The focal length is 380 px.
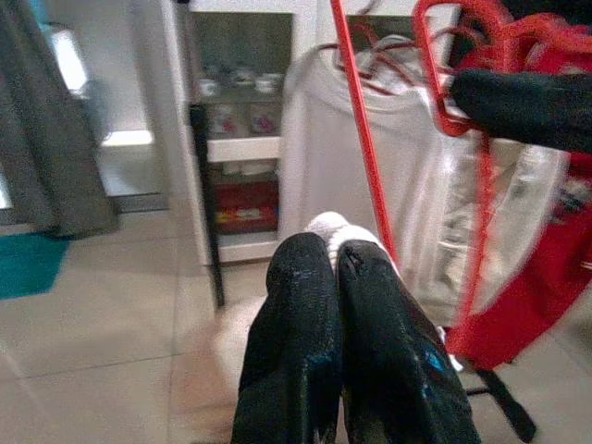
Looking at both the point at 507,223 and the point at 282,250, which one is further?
the point at 507,223

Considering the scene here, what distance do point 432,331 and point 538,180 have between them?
23.92 inches

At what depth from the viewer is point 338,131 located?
1.970ft

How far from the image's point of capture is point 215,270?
0.715 m

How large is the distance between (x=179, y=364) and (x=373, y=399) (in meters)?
1.087

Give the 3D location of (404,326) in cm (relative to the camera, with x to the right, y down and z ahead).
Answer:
(1.8, 1.8, 6.3)

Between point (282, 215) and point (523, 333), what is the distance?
0.629 m

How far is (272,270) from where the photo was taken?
80 mm

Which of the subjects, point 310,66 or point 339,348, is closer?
point 339,348

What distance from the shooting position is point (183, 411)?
927 mm

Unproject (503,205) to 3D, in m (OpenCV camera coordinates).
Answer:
(0.320, -0.022, 0.590)

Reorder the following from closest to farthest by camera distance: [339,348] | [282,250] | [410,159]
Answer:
[339,348] < [282,250] < [410,159]

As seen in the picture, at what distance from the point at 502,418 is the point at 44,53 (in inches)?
61.04

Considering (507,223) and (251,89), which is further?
(251,89)

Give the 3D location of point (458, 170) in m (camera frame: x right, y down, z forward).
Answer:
(0.205, -0.064, 0.486)

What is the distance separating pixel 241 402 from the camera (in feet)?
0.201

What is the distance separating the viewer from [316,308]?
64 millimetres

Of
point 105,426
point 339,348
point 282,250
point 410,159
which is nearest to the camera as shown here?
point 339,348

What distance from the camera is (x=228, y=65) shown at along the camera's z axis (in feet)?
3.206

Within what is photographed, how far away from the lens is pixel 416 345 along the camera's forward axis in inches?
2.38

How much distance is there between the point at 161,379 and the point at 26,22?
1.016m

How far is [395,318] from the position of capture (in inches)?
2.53
